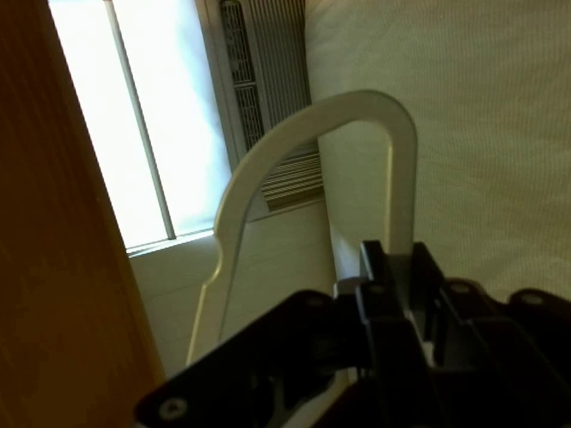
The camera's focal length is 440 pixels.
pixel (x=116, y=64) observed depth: 114.7 cm
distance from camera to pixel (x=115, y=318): 21.2 cm
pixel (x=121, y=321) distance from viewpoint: 21.3 cm
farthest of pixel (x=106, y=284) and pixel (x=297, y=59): pixel (x=297, y=59)
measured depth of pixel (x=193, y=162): 127.5 cm
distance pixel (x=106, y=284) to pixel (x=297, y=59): 121.0 cm
